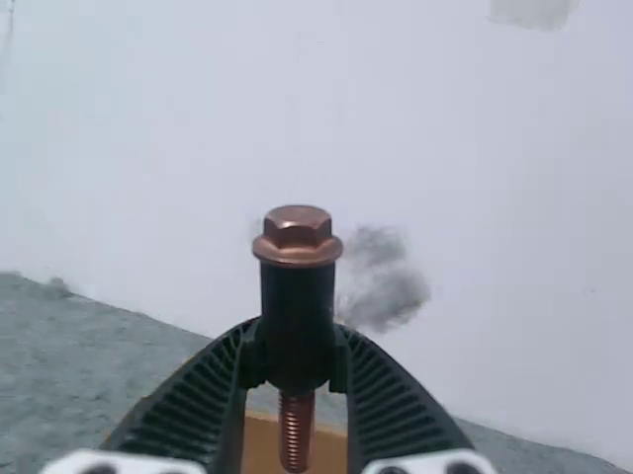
does the camera sit more than 770 millimeters from the point at 451,301
A) Yes B) No
Answer:
B
For this image, determine the depth of the point at 438,183.
A) 365 millimeters B) 661 millimeters
Answer:
A
Can you measure the point at 163,97 to the point at 451,301?
A) 95 millimeters B) 172 millimeters C) 312 millimeters
Answer:
C
Find the distance between the point at 11,306 and the camera.
A) 123 millimeters B) 422 millimeters C) 228 millimeters
Answer:
B
